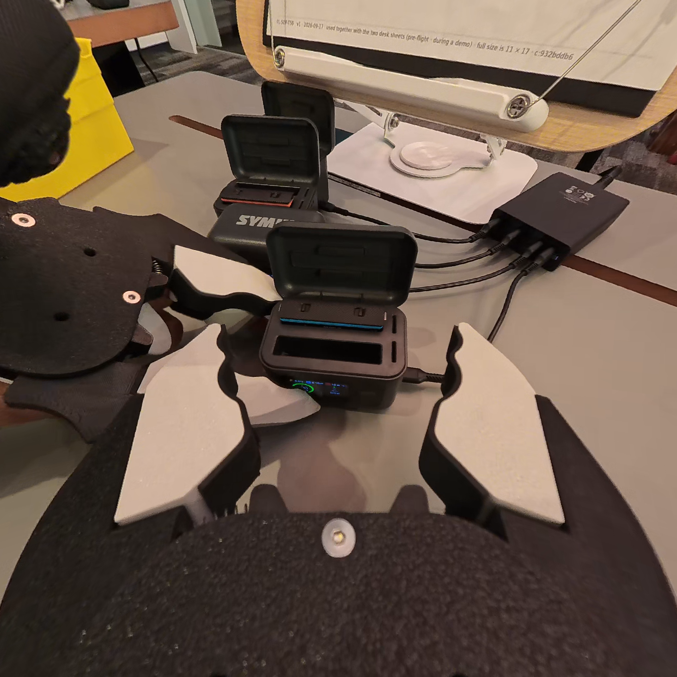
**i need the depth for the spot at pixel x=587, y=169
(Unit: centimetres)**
108.9cm.

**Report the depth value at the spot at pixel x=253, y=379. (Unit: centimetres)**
14.2cm.

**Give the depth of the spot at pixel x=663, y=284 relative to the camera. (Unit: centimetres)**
23.1cm.

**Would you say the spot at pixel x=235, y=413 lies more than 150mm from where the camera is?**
No.

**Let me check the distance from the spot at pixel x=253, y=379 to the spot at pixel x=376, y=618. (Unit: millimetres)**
113mm.

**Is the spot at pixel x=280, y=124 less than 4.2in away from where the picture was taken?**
No.

